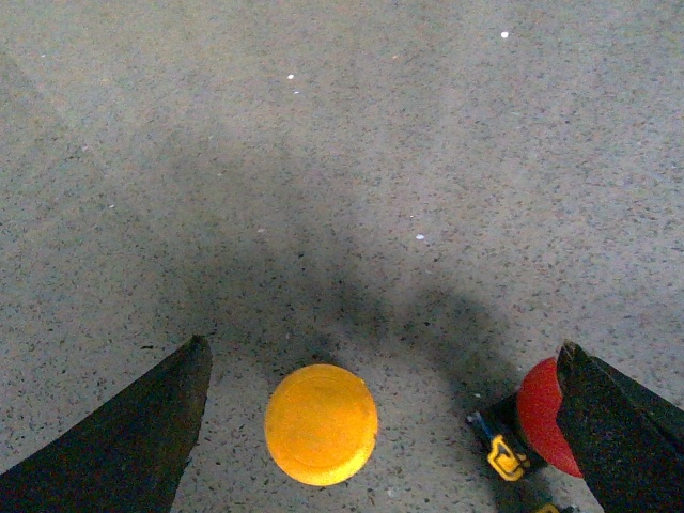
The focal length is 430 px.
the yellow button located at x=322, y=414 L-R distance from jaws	left by 1.5 cm
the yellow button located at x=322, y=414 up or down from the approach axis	down
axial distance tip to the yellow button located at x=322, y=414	1.7 cm
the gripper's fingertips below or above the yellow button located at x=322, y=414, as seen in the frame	above
